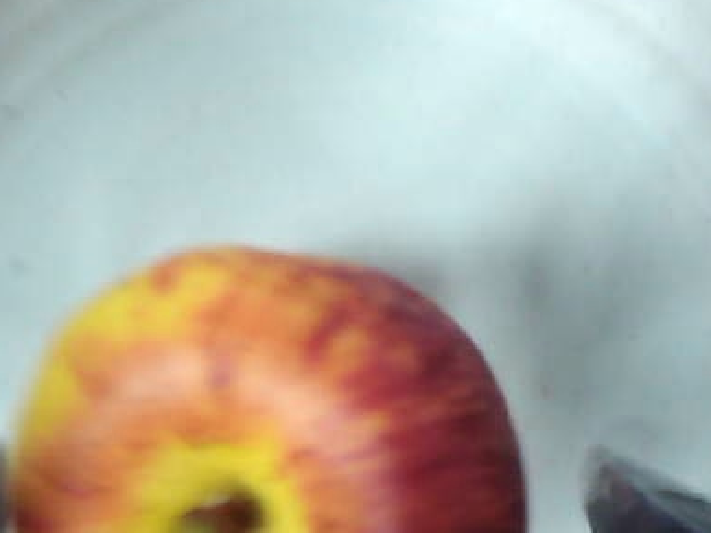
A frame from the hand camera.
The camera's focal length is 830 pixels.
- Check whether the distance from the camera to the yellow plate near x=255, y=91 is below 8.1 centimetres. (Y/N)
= N
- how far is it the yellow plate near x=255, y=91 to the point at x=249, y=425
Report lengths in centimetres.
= 10
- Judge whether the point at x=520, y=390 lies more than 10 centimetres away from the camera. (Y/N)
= Y
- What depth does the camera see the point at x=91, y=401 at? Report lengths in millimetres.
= 94
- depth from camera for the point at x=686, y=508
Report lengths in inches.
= 4
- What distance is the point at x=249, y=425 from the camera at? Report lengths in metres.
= 0.09
